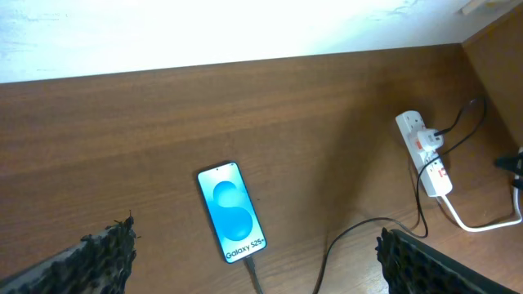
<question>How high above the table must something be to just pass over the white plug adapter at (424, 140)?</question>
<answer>It reaches 2.4 inches.</answer>
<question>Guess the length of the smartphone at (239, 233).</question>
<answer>Approximately 6.3 inches.</answer>
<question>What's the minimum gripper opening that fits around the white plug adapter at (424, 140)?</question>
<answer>I'd say 1.8 inches.</answer>
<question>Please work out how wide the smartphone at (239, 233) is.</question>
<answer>Looks like 2.8 inches.</answer>
